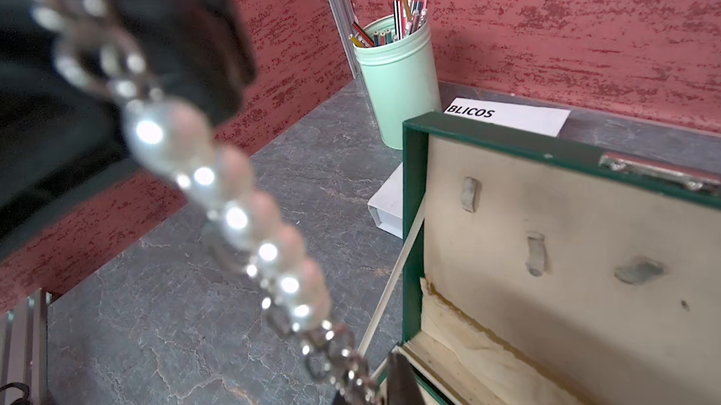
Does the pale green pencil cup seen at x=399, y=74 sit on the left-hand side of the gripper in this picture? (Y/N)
N
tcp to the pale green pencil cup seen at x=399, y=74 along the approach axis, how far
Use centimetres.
About 38.8 centimetres
